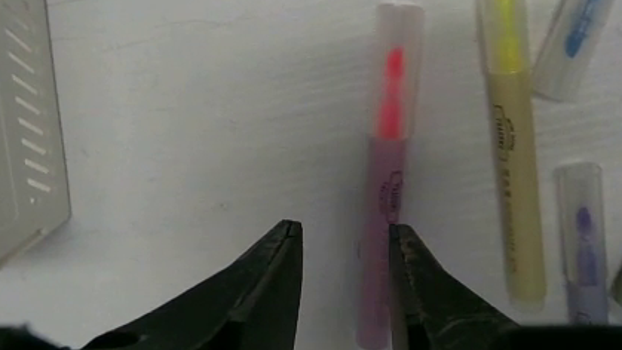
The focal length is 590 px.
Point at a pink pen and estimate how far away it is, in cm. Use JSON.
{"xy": [400, 22], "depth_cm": 16.9}
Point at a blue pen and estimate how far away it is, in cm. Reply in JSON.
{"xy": [551, 74], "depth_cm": 16.9}
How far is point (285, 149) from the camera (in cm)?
18.5
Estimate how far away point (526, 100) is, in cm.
17.0
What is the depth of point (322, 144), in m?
0.184
